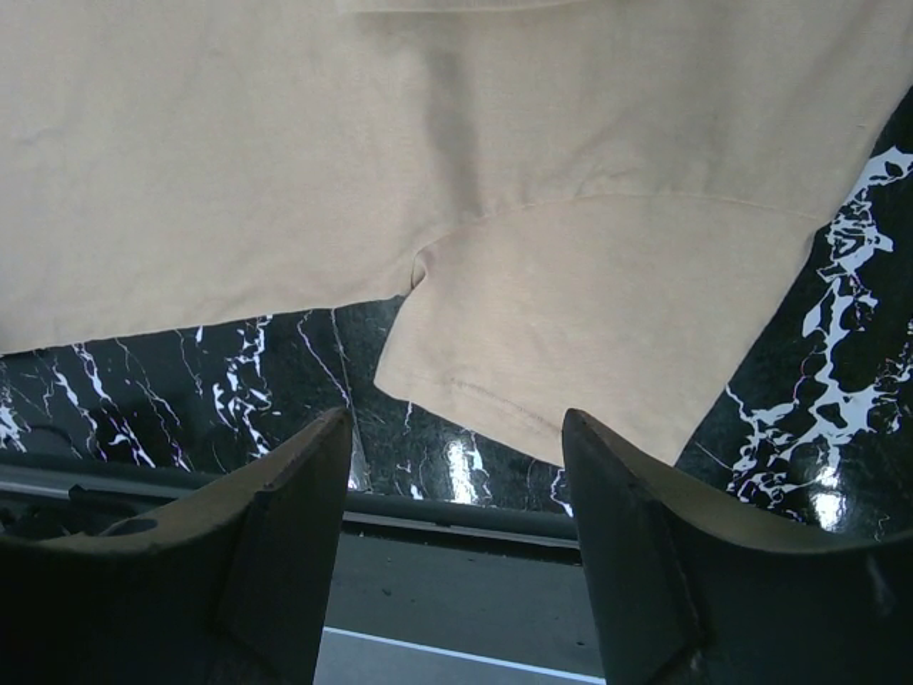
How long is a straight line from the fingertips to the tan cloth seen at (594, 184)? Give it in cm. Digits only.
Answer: 14.9
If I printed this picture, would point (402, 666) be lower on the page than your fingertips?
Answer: yes
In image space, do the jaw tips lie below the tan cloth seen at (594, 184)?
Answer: yes
